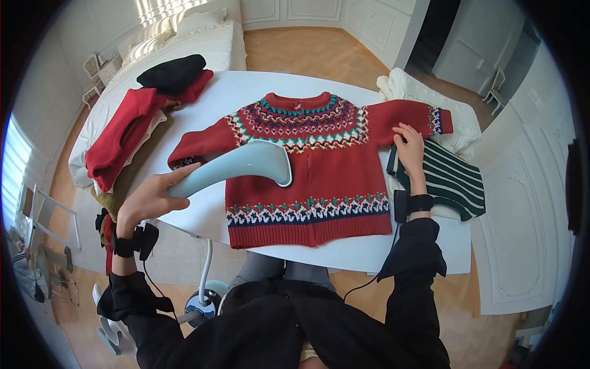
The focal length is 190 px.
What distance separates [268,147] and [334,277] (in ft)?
3.040

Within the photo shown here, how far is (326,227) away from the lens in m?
0.370

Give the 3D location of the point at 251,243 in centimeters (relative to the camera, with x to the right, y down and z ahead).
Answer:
(-8.2, 11.0, 35.4)

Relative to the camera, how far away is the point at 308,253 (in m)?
0.355

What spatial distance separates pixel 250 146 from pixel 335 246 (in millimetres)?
263

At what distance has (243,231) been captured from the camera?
357 mm

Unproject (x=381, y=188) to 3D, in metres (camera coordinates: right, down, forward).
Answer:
(0.202, 0.003, 0.403)

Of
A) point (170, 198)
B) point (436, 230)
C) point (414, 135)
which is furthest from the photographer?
point (414, 135)

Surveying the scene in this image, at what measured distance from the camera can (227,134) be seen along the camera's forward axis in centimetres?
44.2

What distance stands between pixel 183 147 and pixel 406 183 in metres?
0.531

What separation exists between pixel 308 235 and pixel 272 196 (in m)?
0.110

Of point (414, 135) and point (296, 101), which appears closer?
point (414, 135)

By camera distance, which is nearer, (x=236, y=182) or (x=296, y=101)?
(x=236, y=182)

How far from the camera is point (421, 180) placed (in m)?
0.345

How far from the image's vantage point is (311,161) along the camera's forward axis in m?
0.415

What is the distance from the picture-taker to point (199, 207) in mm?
379

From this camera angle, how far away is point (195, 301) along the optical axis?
710mm

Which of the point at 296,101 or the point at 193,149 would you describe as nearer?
the point at 193,149

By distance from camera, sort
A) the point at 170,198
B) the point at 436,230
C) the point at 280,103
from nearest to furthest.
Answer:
the point at 170,198 → the point at 436,230 → the point at 280,103

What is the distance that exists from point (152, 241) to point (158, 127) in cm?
38.6

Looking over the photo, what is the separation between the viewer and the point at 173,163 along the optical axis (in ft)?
1.283

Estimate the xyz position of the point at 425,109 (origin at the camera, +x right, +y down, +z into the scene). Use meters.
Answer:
(0.360, -0.212, 0.391)

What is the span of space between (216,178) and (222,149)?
11.8 centimetres
